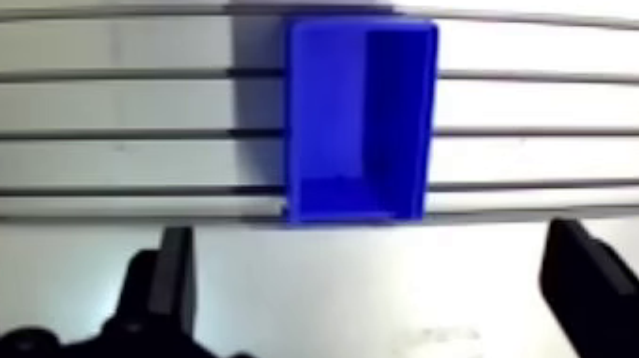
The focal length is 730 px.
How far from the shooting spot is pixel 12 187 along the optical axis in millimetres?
563

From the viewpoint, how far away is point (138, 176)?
57.6cm

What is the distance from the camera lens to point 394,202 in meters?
0.58

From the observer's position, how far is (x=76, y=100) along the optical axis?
0.54m

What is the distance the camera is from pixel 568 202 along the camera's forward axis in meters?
0.65

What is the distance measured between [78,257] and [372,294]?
0.26m

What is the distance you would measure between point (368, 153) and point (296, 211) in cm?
8.9

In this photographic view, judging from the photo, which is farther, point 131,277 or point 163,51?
point 163,51

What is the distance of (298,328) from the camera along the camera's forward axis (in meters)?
0.65

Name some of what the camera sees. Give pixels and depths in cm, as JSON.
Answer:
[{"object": "blue bin", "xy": [359, 119], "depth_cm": 58.1}]

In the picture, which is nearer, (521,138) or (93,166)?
(93,166)

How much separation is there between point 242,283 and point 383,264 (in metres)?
0.12

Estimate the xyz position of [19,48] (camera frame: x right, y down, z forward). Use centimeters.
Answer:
(-23.1, -10.1, 52.0)

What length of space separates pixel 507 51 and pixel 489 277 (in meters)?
0.21

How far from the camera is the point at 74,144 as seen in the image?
557mm

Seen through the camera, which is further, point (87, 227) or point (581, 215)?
point (581, 215)

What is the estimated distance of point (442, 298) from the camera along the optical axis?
0.65m

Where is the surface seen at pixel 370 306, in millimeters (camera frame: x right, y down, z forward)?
(46, 114, 645)
